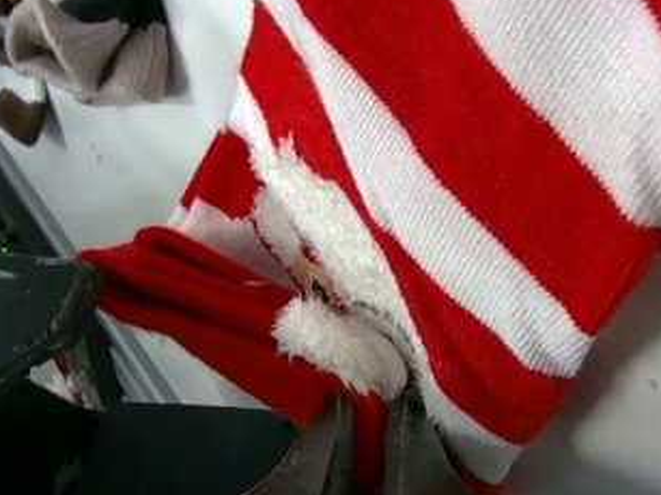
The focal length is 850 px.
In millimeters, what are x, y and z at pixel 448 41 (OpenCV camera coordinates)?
(14, -23, 98)

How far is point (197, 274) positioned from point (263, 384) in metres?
0.02

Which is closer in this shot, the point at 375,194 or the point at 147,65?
the point at 375,194

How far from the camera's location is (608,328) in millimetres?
100

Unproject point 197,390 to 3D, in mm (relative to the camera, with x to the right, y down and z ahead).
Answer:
(-46, 50, 296)

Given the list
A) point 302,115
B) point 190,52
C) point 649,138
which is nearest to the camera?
point 649,138

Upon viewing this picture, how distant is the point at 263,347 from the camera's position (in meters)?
0.15

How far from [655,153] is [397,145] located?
41mm

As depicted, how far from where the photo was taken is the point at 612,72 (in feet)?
0.26

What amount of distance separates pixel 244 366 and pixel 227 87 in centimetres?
6.2

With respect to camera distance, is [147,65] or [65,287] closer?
[65,287]

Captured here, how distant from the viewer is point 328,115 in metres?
0.12

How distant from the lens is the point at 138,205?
277 mm

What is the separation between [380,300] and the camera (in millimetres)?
130

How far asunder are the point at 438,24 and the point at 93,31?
0.389ft

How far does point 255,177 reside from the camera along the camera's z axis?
152 mm

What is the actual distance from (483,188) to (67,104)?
247mm

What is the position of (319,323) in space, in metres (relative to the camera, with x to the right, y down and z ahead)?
(-0.002, 0.013, 0.138)

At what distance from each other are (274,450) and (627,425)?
0.376ft

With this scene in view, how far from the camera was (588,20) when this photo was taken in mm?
80

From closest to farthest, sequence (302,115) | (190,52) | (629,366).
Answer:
(629,366)
(302,115)
(190,52)

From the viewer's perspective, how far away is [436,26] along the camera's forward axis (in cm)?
9.9
